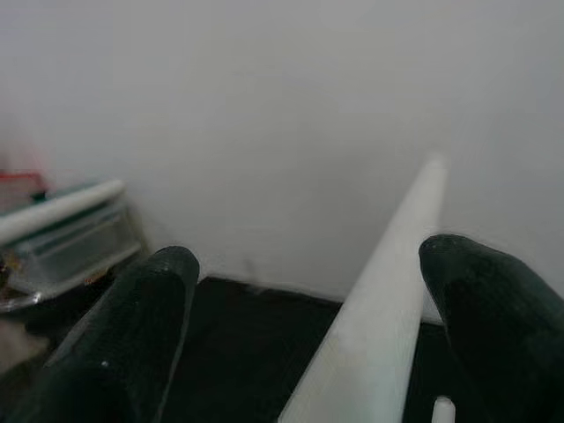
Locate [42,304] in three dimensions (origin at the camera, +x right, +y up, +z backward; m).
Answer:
(-0.608, -0.234, -0.899)

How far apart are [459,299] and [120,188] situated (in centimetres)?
105.0

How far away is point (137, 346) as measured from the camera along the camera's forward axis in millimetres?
63

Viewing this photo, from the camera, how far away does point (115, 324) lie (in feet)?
0.210

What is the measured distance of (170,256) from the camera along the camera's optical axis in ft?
0.294

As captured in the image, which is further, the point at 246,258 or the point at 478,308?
the point at 246,258

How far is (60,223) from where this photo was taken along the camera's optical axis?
89.6cm

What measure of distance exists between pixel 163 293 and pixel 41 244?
3.180 feet

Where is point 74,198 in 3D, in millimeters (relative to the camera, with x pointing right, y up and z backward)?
(-540, 32, -920)

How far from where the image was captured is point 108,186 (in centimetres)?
98.4

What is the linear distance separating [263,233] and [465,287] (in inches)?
30.62

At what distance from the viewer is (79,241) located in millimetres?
930

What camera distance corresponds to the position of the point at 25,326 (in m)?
0.913

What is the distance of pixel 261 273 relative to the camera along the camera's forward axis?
0.907 metres

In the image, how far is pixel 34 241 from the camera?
0.856 metres

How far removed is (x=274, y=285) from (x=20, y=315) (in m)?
0.632

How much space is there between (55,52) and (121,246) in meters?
0.518

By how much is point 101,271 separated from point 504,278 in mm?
1049

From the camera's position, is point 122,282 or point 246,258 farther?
point 246,258

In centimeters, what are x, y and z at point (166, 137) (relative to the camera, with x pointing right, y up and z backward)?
(-27.9, 17.4, -84.4)
